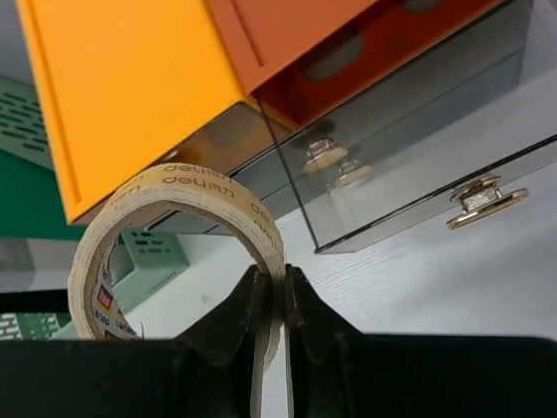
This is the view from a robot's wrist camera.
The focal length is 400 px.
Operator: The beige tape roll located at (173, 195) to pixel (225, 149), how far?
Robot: 16.0 cm
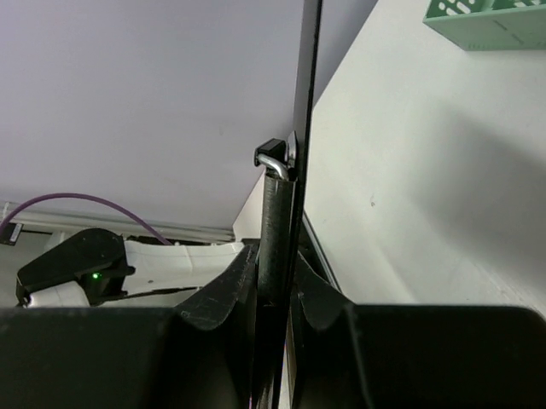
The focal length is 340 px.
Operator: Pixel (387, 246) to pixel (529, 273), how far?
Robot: 18.1 cm
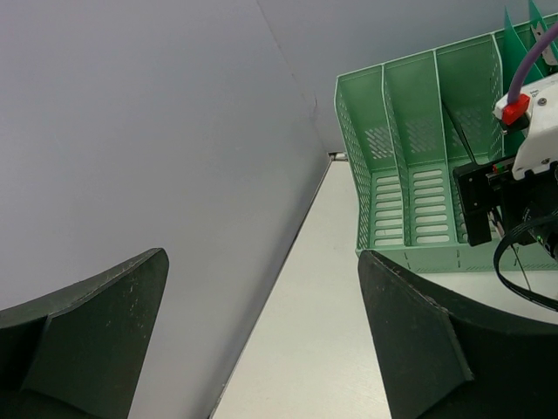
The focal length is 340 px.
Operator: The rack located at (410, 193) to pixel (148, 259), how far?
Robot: 65.1 cm
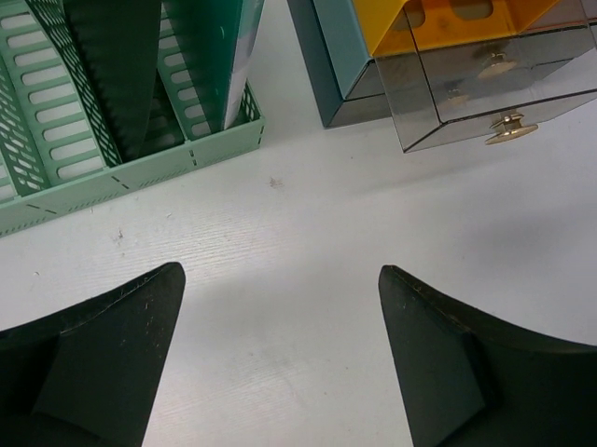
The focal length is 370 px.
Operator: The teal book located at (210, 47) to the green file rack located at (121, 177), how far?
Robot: 16.3 cm
